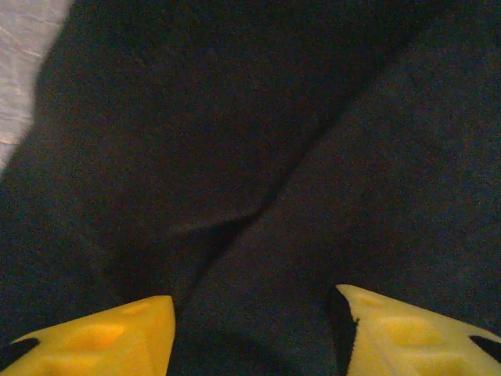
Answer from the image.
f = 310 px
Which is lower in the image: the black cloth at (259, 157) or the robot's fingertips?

the robot's fingertips

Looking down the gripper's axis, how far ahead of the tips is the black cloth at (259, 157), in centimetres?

about 1.2 centimetres

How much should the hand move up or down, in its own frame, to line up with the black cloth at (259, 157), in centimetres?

4.2 centimetres up

